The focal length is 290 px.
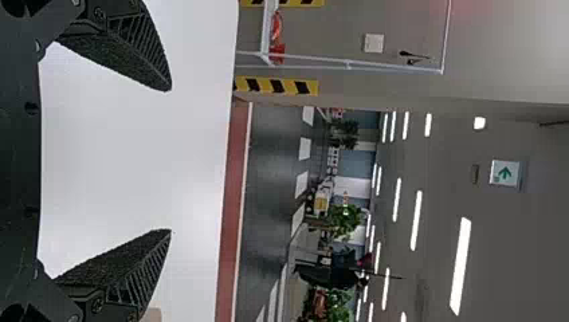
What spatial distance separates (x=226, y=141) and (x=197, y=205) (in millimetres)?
151

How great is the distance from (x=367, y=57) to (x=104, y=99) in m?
1.968

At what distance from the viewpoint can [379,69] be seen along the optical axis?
1951 millimetres

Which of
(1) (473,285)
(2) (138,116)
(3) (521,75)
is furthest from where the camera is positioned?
(1) (473,285)

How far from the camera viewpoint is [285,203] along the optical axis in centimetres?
577.2

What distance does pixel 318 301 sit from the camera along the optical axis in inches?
430.64

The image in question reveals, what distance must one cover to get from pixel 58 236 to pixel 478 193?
165.53 inches

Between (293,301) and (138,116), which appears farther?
(293,301)

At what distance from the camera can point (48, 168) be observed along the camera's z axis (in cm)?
28.7

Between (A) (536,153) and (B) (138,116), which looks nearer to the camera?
(B) (138,116)

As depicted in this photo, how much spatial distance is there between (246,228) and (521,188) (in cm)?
283.1

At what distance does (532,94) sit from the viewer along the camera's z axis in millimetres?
1819

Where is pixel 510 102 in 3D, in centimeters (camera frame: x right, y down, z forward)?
(148.0, -37.5, 188.4)

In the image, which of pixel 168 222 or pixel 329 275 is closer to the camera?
pixel 168 222

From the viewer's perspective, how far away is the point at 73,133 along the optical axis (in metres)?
0.305

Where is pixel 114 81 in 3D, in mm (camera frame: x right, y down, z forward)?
(-202, -94, 343)

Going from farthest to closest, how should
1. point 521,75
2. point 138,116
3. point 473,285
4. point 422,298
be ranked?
point 422,298 > point 473,285 > point 521,75 > point 138,116

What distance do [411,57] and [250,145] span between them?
1.891 m

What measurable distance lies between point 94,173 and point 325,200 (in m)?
8.770

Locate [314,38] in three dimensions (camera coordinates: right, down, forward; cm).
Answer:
(21.7, -87.9, 209.5)

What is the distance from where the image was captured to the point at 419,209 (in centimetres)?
604.8

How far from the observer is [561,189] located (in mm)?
2203

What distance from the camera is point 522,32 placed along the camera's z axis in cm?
183.0
